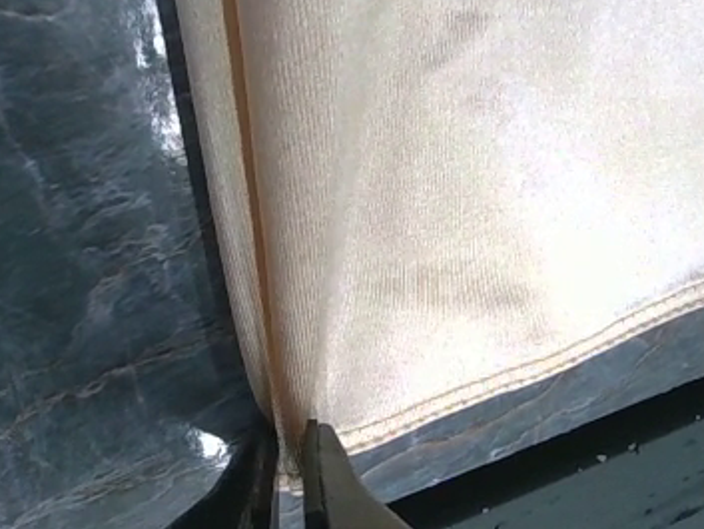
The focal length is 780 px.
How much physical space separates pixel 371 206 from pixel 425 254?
0.017m

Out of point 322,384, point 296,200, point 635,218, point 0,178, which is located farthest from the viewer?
point 635,218

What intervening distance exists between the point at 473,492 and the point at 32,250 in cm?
14.8

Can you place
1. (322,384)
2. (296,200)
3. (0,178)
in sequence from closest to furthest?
1. (0,178)
2. (296,200)
3. (322,384)

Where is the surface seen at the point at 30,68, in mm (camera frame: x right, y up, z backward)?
(-37, 22, -89)

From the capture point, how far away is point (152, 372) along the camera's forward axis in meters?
0.125

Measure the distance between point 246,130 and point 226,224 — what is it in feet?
0.047

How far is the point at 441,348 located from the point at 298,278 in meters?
0.043

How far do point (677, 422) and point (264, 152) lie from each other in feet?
0.613

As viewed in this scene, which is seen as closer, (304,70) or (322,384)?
(304,70)

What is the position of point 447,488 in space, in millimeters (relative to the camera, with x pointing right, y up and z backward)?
(25, -60, -206)

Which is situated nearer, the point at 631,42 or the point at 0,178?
the point at 0,178

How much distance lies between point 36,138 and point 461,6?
60mm

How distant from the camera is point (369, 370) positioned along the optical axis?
149mm

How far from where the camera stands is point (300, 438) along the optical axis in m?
0.146

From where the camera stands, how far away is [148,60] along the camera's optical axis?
0.313 ft

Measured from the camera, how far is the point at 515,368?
173 millimetres

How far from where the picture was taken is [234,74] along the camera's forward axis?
0.101m

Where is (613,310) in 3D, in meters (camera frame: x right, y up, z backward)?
(0.058, -0.011, -0.180)

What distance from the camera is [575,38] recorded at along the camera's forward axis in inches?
5.03

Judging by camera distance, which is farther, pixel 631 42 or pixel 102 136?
pixel 631 42

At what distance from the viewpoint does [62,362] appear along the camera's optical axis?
115 mm

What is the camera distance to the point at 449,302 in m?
0.149
